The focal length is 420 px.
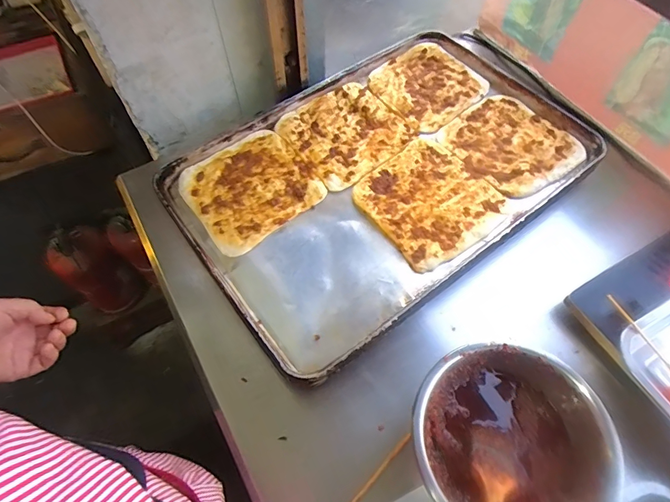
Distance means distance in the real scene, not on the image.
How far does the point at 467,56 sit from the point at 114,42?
60.5 cm

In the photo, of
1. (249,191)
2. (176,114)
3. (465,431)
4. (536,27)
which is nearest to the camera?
(465,431)

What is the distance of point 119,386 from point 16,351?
3.155 feet

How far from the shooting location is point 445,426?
0.465 metres

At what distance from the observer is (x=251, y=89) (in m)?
0.751

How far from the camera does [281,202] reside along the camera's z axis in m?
0.623

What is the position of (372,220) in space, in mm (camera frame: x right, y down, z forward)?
(56, -45, 612)

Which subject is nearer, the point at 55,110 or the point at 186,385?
the point at 55,110

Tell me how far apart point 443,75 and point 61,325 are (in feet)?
2.349

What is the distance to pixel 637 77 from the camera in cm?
65.9

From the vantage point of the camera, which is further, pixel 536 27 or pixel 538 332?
pixel 536 27

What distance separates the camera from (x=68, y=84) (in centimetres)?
88.8

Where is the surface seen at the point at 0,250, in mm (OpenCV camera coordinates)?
(-802, -2, 998)

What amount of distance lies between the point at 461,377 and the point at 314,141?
0.428 m

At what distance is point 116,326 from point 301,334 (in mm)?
961

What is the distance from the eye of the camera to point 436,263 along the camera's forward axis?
57.1cm

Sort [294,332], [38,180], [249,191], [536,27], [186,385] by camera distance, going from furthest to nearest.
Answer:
[186,385] > [38,180] > [536,27] > [249,191] > [294,332]

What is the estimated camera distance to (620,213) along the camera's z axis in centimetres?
69.5

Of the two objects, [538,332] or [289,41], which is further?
[289,41]

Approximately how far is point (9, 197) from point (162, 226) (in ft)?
1.660

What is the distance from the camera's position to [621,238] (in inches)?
26.35

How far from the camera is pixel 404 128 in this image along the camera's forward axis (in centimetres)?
70.1

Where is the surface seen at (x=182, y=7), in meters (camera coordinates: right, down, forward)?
(-0.220, -0.351, 0.597)
